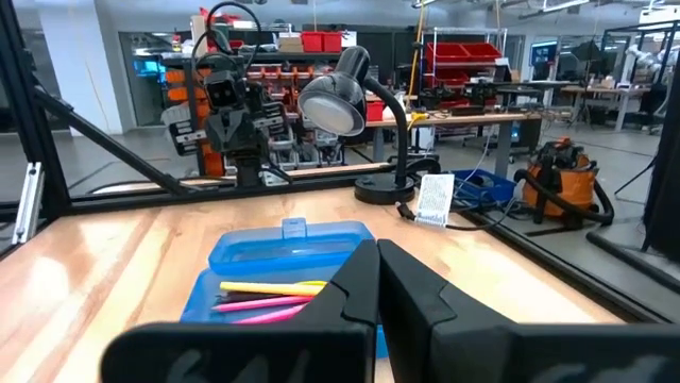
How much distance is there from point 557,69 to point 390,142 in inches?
111.90

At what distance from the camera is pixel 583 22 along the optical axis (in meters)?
4.481

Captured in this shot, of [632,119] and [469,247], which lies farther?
[632,119]

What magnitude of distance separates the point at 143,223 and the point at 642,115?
236.30 inches

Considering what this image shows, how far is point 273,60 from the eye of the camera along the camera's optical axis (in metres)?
2.005

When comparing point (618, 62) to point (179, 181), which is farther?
point (618, 62)

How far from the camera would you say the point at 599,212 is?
7.834ft

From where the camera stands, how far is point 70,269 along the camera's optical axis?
456 millimetres

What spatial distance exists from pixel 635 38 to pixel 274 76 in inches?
197.17

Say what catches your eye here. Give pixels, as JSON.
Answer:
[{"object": "box", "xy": [287, 250]}]

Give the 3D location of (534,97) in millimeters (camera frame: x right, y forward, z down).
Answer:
(1799, 3166, -880)

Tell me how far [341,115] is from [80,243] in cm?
45.7

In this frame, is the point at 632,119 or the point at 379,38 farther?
the point at 632,119

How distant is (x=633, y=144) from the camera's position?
14.048 feet

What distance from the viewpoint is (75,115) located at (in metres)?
0.593

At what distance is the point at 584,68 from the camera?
4.396 metres

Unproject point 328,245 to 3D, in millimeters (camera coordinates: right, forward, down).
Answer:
(-19, 515, 79)

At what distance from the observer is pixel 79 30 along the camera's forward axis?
13.356 ft
